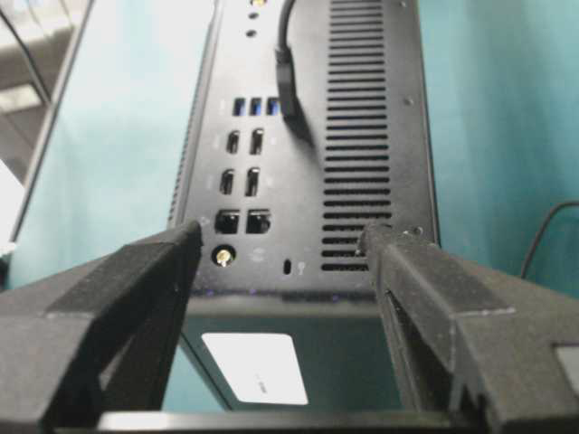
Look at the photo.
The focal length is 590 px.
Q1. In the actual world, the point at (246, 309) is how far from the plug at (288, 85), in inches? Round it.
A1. It's about 4 inches.

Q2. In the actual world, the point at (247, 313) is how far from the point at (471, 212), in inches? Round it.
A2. It's about 11 inches.

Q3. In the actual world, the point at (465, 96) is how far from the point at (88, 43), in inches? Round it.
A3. It's about 15 inches.

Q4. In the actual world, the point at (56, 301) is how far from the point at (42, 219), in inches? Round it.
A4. It's about 18 inches.

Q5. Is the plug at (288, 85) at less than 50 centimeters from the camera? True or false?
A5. True.

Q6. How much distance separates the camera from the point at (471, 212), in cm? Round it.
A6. 46 centimeters.

